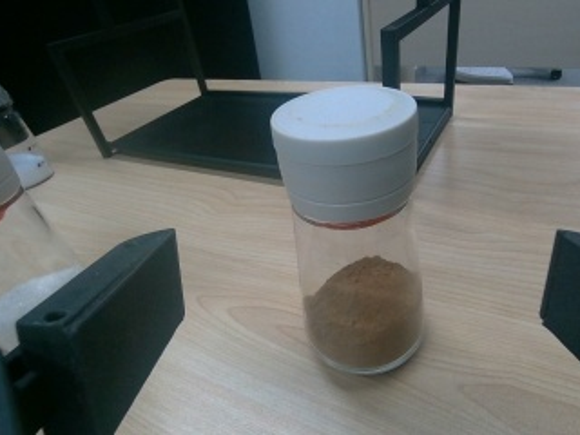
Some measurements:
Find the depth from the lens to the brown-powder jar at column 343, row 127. Looks like 15.7 cm.
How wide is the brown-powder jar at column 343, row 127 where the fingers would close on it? Somewhere near 5.7 cm.
